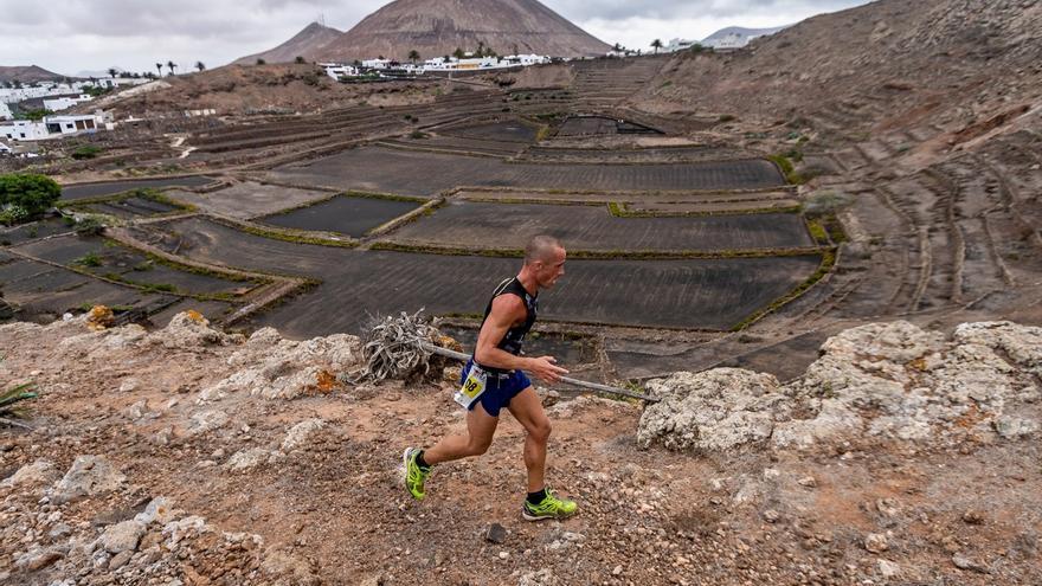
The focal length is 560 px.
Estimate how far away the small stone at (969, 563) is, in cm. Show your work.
Opposite edges: (950, 557), (989, 572)
Real size ≈ 29.5 cm
Apparent size = √((989 - 950)² + (572 - 557)²) = 42 px
Depth = focal length · real size / apparent size = 560 · 29.5 / 42 = 393.3 cm
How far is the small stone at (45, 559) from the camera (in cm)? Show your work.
Opposite edges: (25, 568), (59, 551)
Real size ≈ 28.3 cm
Apparent size = √((59 - 25)² + (568 - 551)²) = 38 px
Depth = focal length · real size / apparent size = 560 · 28.3 / 38 = 417.1 cm
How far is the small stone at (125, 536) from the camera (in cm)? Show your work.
Opposite edges: (99, 542), (145, 531)
Real size ≈ 37.2 cm
Apparent size = √((145 - 99)² + (542 - 531)²) = 47 px
Depth = focal length · real size / apparent size = 560 · 37.2 / 47 = 443.2 cm
